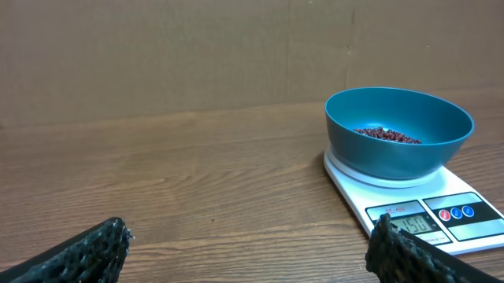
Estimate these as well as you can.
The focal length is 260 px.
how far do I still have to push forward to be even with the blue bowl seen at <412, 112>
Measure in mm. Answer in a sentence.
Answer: The gripper's remaining advance to be level with the blue bowl seen at <412, 112> is 283 millimeters.
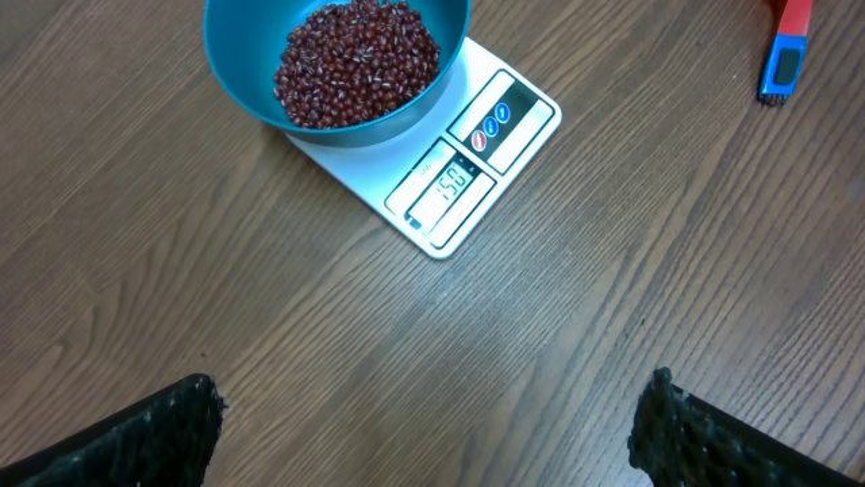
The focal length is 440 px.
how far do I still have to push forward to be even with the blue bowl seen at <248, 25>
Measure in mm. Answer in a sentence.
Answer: The gripper's remaining advance to be level with the blue bowl seen at <248, 25> is 264 millimeters.
